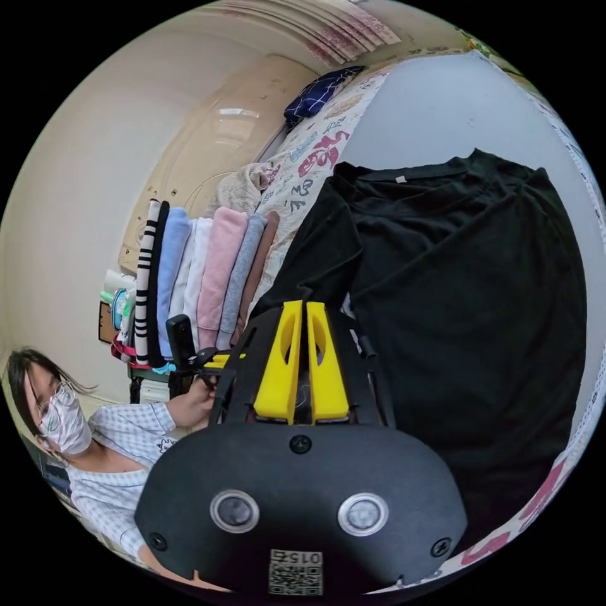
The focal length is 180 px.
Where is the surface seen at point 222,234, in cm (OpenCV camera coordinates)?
(-26.8, -25.8, 56.1)

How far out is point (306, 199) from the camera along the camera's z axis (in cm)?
54.0

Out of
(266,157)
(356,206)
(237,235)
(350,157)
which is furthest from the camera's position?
(266,157)

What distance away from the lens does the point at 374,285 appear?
248mm

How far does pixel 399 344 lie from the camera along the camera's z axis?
0.203 meters

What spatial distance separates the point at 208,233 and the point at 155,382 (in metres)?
1.639

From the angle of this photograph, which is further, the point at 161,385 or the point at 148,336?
the point at 161,385

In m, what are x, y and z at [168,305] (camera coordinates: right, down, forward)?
(-0.435, -0.011, 0.501)

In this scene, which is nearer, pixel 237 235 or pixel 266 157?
pixel 237 235

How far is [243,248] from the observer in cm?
60.2

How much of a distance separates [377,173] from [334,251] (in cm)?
20.6

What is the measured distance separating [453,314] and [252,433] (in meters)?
0.225

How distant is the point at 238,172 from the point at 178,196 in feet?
1.893

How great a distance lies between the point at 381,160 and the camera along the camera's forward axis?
30.4cm

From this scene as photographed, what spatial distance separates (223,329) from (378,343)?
0.553 metres

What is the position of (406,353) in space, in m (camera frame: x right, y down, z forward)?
(0.132, 0.055, 0.194)

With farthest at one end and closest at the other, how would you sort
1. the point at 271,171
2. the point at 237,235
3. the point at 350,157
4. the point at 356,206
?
the point at 271,171, the point at 237,235, the point at 350,157, the point at 356,206

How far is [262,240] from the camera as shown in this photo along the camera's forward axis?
2.110 feet

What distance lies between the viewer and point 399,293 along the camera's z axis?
0.712 feet

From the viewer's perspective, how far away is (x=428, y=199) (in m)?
0.196

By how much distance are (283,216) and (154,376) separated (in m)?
1.793

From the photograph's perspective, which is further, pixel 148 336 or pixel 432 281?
pixel 148 336

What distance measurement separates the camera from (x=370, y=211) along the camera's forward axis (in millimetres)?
284
